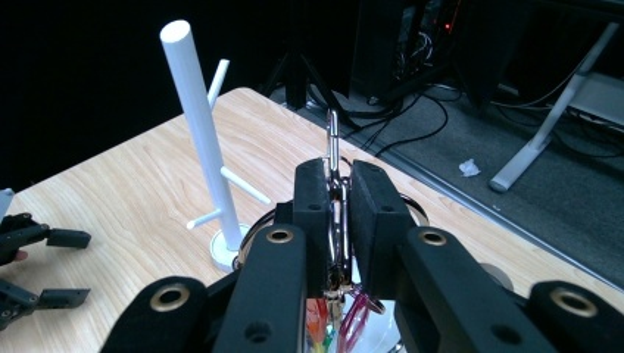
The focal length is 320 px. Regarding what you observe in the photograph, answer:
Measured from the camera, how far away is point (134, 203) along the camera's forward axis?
444mm

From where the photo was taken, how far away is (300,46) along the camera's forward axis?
1444 millimetres

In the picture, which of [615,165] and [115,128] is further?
[615,165]

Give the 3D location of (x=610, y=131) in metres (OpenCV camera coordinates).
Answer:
(1.447, -0.216, 1.540)

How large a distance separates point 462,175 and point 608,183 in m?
0.586

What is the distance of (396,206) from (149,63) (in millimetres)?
1188

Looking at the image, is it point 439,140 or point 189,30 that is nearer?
point 189,30

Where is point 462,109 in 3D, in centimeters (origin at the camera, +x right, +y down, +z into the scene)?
(80.8, -35.6, 170.2)

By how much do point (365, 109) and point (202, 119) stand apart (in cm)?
154.9

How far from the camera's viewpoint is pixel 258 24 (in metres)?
1.370

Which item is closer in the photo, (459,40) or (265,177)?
(265,177)

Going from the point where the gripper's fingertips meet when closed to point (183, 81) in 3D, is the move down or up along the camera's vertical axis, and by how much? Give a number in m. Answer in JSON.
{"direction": "up", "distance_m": 0.072}

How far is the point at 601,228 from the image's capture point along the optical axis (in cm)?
117.3

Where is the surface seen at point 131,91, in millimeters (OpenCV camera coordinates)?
(-592, -278, 1048)

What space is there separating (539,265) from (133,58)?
1.147m

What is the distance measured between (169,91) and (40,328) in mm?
991

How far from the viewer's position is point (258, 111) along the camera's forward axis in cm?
59.7

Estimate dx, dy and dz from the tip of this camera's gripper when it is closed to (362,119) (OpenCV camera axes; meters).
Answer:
(0.258, -0.300, 1.554)

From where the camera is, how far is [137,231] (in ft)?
1.347

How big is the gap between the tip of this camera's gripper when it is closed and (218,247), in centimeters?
29.6

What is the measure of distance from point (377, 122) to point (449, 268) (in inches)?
64.50

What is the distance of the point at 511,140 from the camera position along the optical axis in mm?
1524

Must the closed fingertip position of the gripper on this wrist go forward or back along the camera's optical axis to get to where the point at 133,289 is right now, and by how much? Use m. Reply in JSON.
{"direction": "forward", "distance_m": 0.243}

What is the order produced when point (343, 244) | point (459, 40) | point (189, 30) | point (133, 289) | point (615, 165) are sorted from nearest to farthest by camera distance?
point (343, 244), point (189, 30), point (133, 289), point (615, 165), point (459, 40)

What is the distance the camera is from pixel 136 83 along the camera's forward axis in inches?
41.20

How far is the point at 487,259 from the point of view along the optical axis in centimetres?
37.0

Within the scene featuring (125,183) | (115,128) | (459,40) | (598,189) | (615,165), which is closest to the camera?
(125,183)
